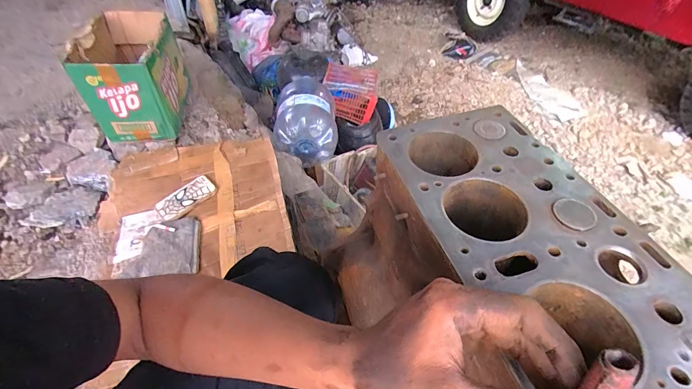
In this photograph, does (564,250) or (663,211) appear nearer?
(564,250)

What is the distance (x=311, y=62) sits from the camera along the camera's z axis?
1.48 m

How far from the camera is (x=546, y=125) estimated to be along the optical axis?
6.893 feet

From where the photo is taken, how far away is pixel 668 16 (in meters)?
1.77

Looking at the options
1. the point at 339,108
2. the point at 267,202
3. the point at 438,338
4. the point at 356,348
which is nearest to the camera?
the point at 438,338

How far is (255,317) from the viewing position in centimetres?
27.3

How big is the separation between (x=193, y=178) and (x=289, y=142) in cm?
36.1

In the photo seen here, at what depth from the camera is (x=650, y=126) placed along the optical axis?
6.675ft

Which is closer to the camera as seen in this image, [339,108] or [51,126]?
[51,126]

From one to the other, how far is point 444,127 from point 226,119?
100.5 centimetres

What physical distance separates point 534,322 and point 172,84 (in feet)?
3.70

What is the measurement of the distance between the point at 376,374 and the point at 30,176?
1157 millimetres

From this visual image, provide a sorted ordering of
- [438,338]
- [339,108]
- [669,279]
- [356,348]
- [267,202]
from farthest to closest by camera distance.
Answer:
1. [339,108]
2. [267,202]
3. [669,279]
4. [356,348]
5. [438,338]

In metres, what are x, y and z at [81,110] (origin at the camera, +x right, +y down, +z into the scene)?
(-0.882, -0.279, 1.086)

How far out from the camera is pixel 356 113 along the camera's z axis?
57.69 inches

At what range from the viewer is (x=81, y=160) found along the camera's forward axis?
955mm

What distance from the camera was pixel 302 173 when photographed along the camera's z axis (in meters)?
1.08

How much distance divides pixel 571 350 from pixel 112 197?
3.317ft

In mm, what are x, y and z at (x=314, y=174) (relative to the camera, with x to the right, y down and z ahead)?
(-130, -84, 1346)

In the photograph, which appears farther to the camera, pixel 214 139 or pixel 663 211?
pixel 663 211

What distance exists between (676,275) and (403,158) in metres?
0.25

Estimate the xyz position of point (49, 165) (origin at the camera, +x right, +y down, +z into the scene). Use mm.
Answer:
(-855, -82, 938)

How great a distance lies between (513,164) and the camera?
360mm
